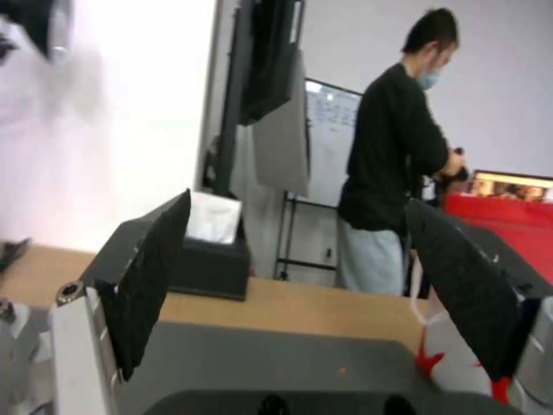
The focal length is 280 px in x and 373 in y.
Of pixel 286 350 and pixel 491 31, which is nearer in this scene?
pixel 286 350

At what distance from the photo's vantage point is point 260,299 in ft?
2.32

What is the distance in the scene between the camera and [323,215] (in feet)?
10.20

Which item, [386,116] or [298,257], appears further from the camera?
[298,257]

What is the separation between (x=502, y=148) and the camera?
3356 millimetres

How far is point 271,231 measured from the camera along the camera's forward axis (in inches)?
123.33

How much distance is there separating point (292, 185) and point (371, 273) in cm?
82.4

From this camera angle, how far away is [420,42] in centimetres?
134.1

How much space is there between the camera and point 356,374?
1.647 feet

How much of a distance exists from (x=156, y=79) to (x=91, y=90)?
6.31 inches

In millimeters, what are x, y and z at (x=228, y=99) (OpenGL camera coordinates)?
(-148, 269, -906)

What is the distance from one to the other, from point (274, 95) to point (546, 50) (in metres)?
4.28

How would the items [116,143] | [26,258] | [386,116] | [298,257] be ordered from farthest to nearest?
[298,257] > [386,116] > [116,143] > [26,258]

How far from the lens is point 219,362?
0.46 metres

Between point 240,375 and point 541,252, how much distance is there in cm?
42.3

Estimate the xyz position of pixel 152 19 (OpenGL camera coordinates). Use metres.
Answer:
(-0.314, 0.370, -0.720)

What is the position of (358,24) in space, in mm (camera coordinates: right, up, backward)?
(906, 1494, -2979)

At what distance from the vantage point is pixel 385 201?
135.6cm

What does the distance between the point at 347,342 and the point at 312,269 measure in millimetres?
2545

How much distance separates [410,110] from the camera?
124.8cm

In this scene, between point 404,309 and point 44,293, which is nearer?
point 44,293

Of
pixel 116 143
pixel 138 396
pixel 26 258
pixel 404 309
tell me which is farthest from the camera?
pixel 404 309
